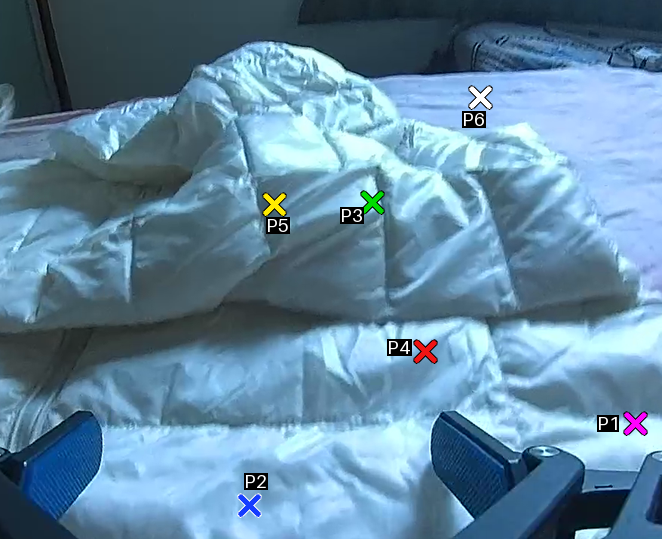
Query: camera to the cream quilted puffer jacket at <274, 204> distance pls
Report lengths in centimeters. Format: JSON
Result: {"result_cm": 23.4}
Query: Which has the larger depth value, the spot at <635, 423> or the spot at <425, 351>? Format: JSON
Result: {"result": "spot at <425, 351>"}
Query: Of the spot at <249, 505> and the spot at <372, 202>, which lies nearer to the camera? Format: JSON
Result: {"result": "spot at <249, 505>"}
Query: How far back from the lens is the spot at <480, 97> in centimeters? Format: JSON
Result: {"result_cm": 53.9}
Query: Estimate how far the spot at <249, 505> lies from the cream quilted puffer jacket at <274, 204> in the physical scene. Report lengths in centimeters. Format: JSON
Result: {"result_cm": 12.7}
